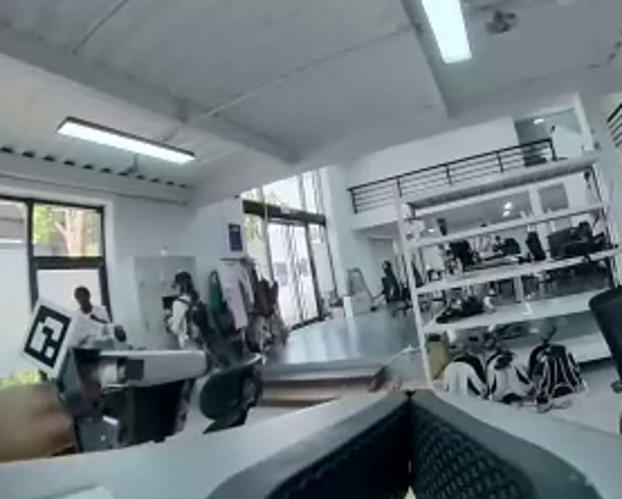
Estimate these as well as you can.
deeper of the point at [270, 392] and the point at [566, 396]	the point at [270, 392]
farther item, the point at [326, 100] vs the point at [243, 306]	the point at [243, 306]
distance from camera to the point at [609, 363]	212 centimeters
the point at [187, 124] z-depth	284 centimeters
